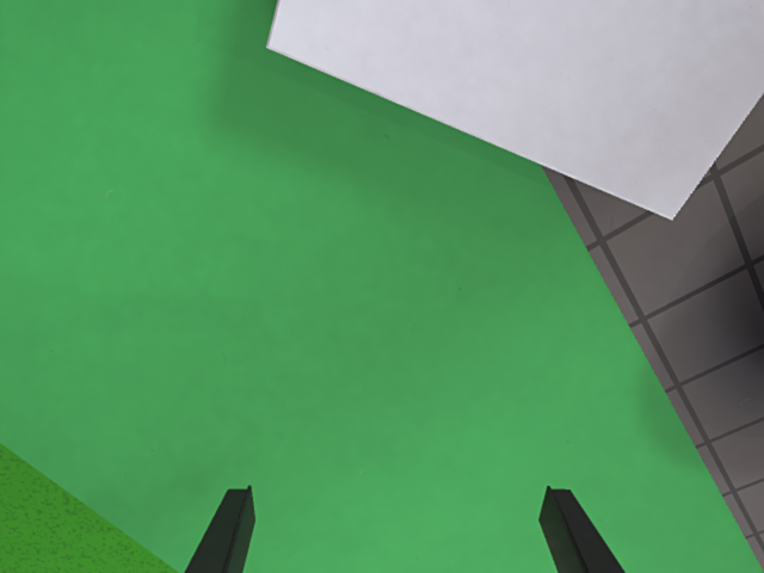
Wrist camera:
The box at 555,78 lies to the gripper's right.
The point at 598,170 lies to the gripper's right.
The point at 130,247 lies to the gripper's left.
